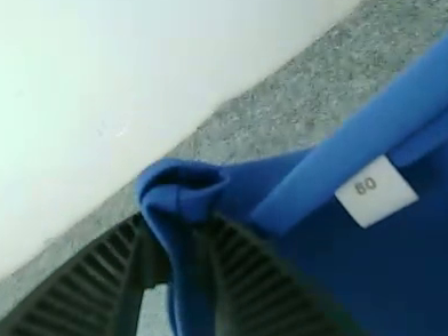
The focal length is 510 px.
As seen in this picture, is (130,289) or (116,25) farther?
(116,25)

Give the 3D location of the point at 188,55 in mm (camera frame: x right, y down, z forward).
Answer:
(-22, -72, 325)

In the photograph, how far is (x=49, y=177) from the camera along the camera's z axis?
0.38 meters

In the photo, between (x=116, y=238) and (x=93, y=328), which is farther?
(x=116, y=238)

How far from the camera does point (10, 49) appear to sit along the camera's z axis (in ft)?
0.96

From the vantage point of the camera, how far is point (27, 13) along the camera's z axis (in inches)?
10.99

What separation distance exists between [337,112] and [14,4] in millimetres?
188

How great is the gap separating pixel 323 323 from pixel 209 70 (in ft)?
0.86

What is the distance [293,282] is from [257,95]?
0.787 ft

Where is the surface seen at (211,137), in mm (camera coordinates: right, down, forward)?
(-8, -20, 343)

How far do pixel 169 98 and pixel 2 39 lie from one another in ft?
0.36

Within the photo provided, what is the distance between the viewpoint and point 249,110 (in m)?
0.33

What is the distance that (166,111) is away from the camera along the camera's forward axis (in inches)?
13.97

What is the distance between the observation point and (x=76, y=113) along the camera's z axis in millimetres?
340

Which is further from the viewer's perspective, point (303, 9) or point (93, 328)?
point (303, 9)

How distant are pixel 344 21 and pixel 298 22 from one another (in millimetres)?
29

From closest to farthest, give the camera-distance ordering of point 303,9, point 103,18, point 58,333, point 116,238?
point 58,333
point 116,238
point 103,18
point 303,9

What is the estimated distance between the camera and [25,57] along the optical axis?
0.30 m

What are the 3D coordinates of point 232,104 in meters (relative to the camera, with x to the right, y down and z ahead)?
(0.006, -0.043, 0.344)

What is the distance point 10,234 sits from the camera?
41.0 cm

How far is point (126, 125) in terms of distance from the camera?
35.7cm

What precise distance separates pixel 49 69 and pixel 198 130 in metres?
0.11

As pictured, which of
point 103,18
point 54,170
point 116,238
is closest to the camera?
point 116,238
